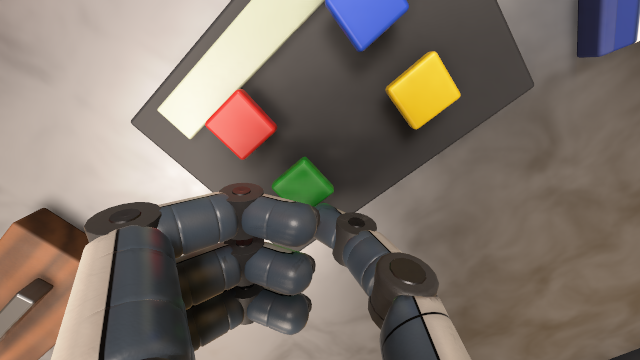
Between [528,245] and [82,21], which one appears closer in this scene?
[82,21]

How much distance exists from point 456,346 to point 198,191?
6.85 inches

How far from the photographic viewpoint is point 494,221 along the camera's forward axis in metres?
0.192

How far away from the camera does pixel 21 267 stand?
17.9 centimetres

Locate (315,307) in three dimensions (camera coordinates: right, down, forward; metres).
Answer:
(-0.004, 0.122, 0.231)

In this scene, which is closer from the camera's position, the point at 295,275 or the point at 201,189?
the point at 295,275

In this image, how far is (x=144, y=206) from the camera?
7.4 cm

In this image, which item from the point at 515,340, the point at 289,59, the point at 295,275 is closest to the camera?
the point at 295,275

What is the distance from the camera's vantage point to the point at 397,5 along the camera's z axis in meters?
0.099

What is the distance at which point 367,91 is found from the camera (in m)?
0.128

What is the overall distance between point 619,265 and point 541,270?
0.220 feet

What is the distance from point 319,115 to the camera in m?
0.133

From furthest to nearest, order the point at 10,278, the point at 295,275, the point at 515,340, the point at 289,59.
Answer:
the point at 515,340, the point at 10,278, the point at 289,59, the point at 295,275

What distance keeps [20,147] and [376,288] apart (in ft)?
0.798

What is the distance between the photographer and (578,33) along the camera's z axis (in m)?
0.137

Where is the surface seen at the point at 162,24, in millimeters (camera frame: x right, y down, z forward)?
(-88, -87, 135)

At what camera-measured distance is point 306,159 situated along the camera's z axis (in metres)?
0.130

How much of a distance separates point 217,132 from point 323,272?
150mm

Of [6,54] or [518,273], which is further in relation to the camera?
[518,273]

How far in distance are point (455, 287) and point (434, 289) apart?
0.177 meters

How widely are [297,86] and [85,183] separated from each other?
0.173 meters

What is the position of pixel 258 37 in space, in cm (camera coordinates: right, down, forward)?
(-2.9, -6.8, 11.5)

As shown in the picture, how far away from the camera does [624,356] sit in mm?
268
